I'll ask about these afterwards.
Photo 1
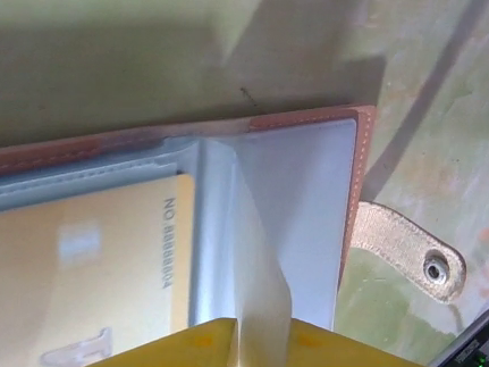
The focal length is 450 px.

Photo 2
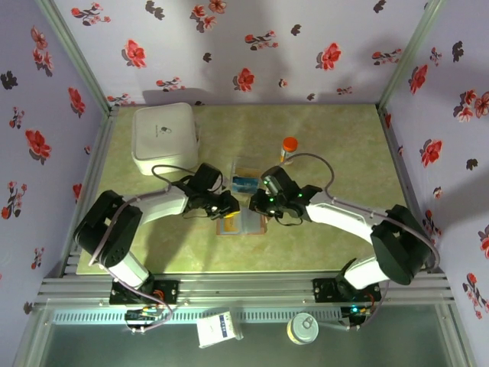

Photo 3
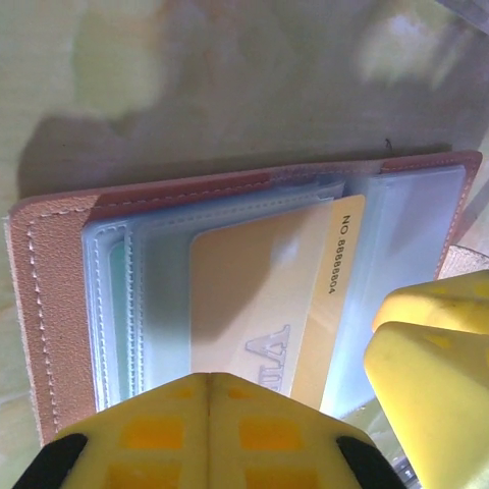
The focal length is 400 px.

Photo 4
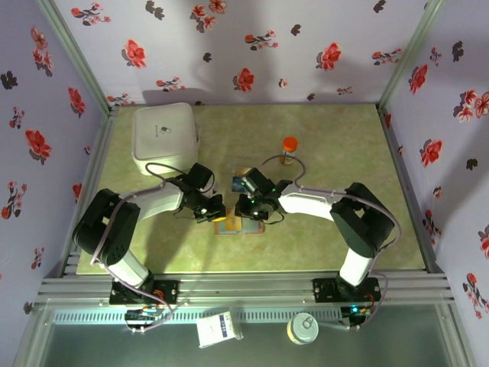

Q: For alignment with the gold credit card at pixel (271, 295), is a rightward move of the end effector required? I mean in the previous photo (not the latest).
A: yes
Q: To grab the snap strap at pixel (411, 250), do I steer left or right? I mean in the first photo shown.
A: right
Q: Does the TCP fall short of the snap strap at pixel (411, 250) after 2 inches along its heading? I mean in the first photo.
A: yes
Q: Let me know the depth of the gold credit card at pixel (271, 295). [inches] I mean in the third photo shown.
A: around 4.1 inches
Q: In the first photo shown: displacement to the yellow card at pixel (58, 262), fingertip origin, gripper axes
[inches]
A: left by 1.6 inches, up by 0.5 inches, forward by 0.0 inches
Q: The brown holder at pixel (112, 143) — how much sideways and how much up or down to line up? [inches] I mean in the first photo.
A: left by 1.2 inches, up by 1.2 inches
